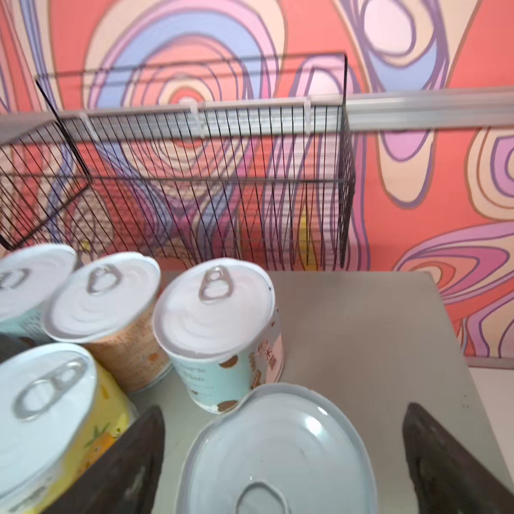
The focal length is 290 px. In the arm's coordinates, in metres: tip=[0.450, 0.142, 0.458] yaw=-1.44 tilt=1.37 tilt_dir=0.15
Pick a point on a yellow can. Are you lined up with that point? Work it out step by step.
Yellow can: at (37, 420)
Where the gripper would land if lowered straight down: (282, 458)
Offset right in the picture ~ -0.117 m
Offset up in the picture ~ 0.020 m
Picture right, in the arm's axes = (cos(yaw), sin(yaw)) = (cos(-1.44), sin(-1.44)) = (0.130, -0.991)
Picture up, in the arm's axes = (-sin(yaw), cos(yaw)) = (0.991, 0.130)
Move = offset right * picture right + offset up * picture up = -0.117 * (0.130, -0.991) + 0.020 * (0.991, 0.130) = (0.005, 0.119) m
New position = tip + move = (0.450, 0.142) + (0.005, 0.119) = (0.455, 0.261) m
Distance to move = sqrt(0.005**2 + 0.119**2) = 0.119 m
Lined up (within 0.02 m)? 0.119 >= 0.02, so no
